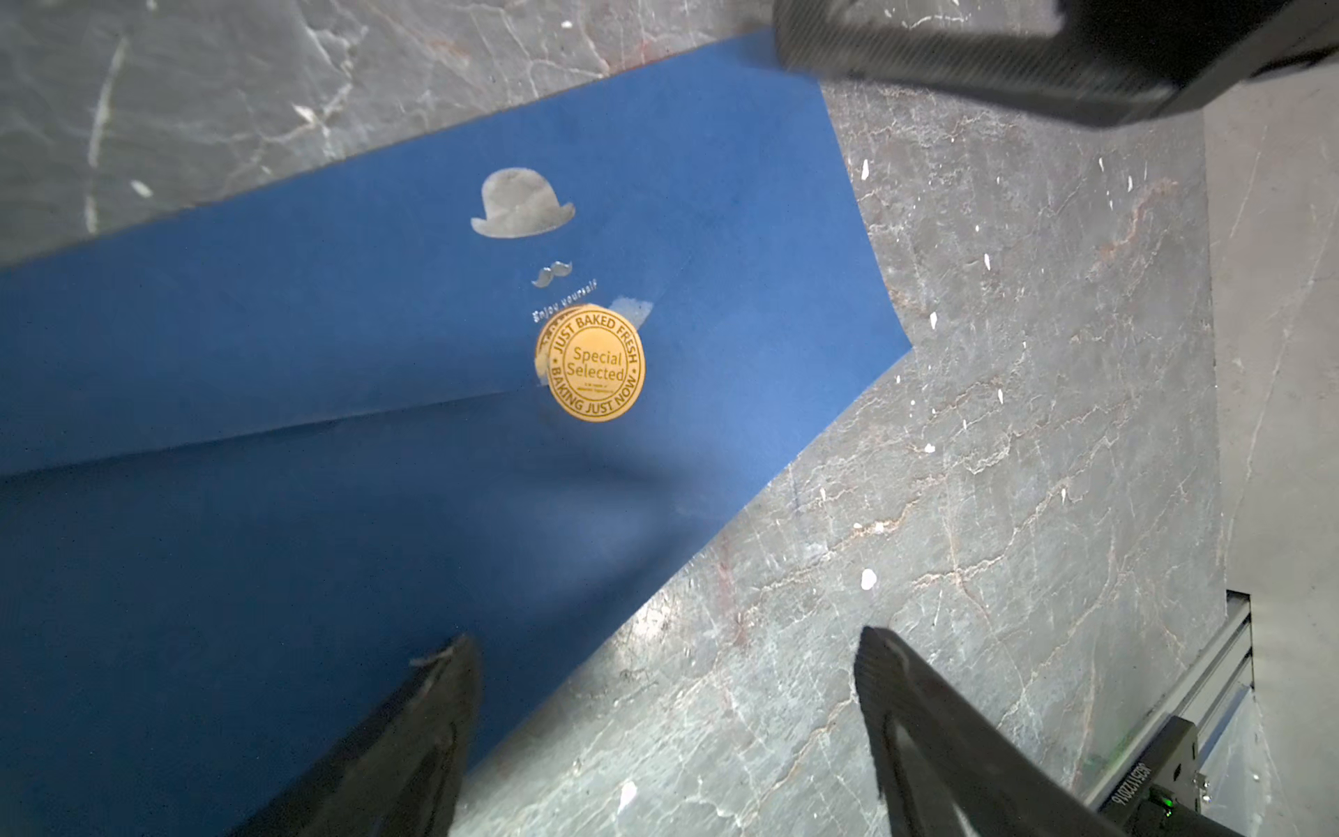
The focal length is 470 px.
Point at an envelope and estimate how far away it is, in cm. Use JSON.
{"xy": [347, 522], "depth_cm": 8.7}
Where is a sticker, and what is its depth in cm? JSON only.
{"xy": [590, 369], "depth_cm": 11.2}
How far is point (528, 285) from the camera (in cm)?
10.4
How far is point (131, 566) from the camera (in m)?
0.07
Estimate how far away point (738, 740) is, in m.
0.13
